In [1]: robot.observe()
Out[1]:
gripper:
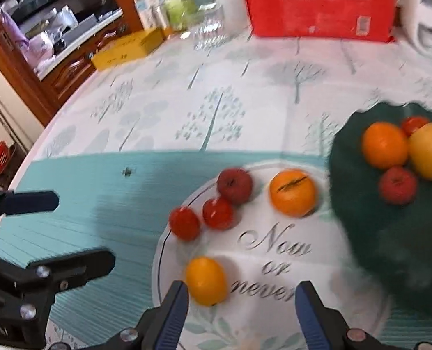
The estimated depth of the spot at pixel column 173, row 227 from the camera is 20.6 cm.
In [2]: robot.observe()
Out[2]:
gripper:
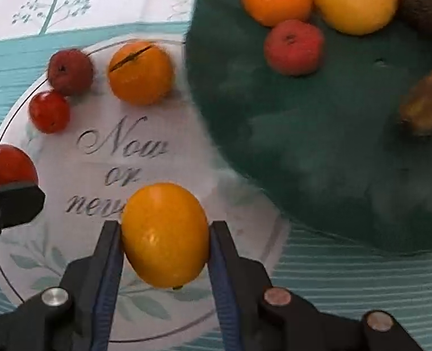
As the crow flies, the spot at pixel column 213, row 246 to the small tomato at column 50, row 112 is 14.1 cm.
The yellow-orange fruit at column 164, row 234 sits 10.6 cm from the camera.
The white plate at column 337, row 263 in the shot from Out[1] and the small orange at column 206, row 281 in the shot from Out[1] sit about 10.1 cm from each other.
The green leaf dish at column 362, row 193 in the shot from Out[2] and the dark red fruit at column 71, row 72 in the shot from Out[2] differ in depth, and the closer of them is the green leaf dish.
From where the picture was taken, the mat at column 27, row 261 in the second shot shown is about 18.0 cm away.
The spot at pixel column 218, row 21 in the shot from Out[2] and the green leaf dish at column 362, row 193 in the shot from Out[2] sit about 13.2 cm from each other.
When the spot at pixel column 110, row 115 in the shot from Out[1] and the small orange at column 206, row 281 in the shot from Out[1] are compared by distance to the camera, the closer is the small orange at column 206, row 281 in the shot from Out[1].
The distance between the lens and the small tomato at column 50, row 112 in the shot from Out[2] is 19.2 cm.
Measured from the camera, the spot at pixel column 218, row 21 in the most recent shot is 20.0 cm away.
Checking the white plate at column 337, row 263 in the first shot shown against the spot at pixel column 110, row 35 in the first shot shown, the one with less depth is the white plate at column 337, row 263 in the first shot shown.
